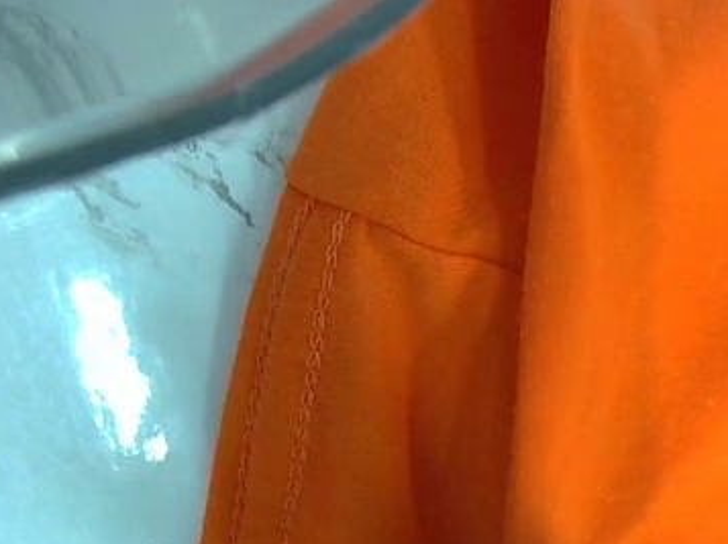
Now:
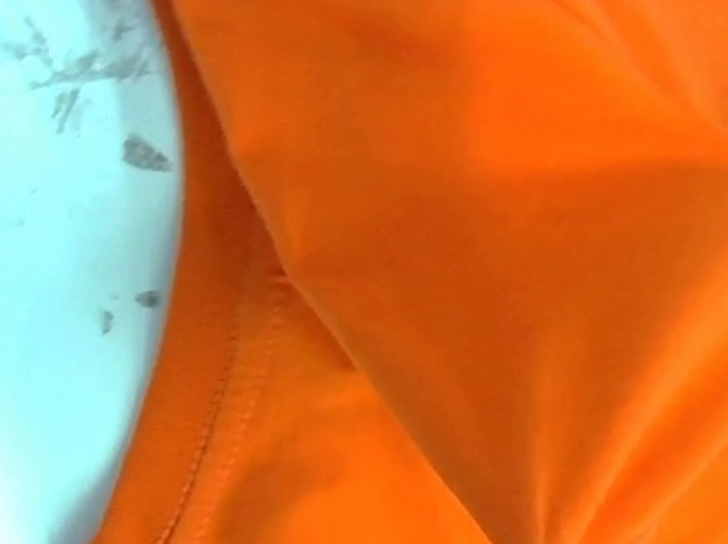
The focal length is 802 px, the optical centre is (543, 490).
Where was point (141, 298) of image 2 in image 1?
out of view
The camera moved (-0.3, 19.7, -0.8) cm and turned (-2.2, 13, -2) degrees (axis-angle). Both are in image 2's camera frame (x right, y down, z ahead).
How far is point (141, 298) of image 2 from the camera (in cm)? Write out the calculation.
In image 1: out of view, so can't triangulate
Depth ≈ 19.8 cm
